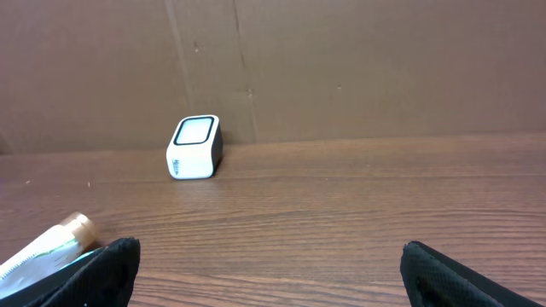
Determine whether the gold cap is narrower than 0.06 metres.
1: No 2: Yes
2: Yes

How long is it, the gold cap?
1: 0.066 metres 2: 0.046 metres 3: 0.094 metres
2: 0.046 metres

